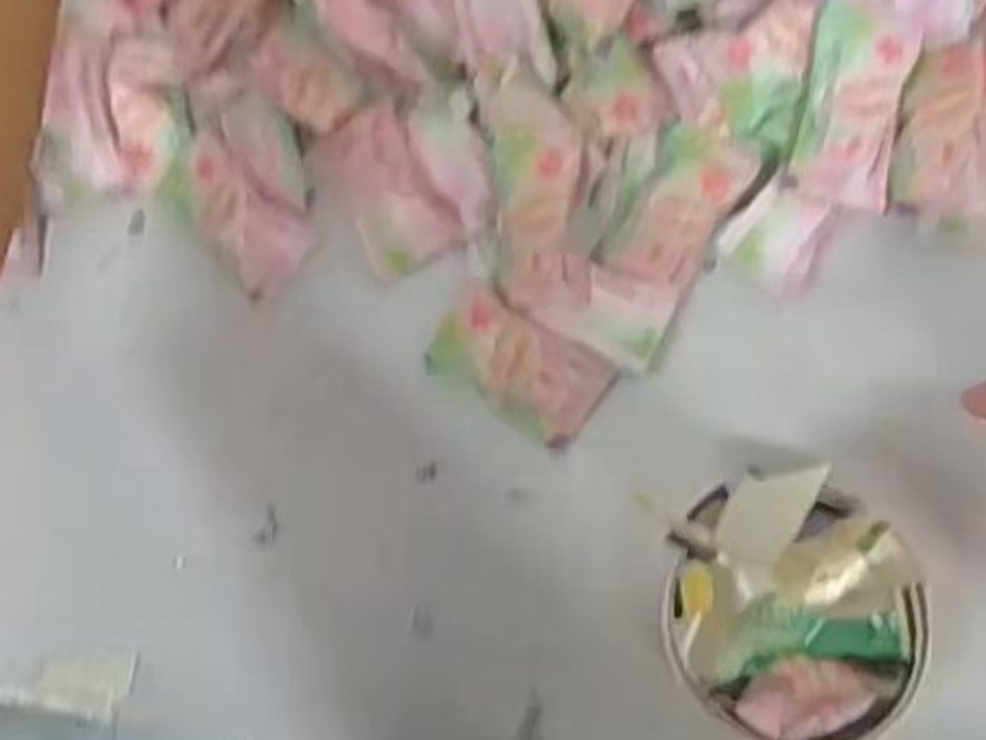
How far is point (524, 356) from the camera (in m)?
0.386
